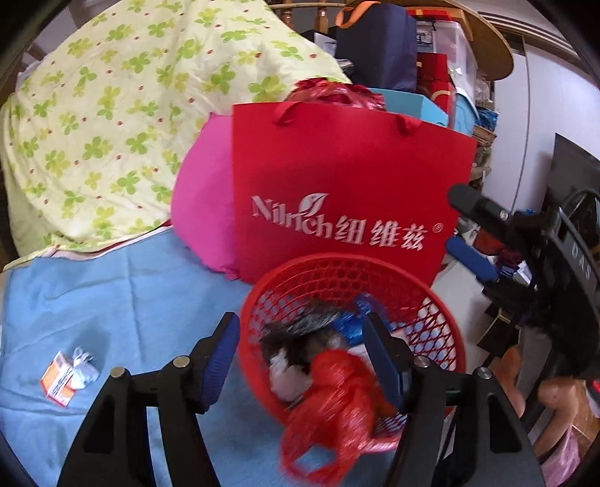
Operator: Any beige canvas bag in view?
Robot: no
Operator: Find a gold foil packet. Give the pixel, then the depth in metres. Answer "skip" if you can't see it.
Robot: skip
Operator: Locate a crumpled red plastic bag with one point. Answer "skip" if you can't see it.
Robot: (334, 405)
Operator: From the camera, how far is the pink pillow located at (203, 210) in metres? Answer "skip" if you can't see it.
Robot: 0.425
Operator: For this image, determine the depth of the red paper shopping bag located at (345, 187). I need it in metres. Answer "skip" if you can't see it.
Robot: 0.252
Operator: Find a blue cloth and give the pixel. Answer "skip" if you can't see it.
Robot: (131, 292)
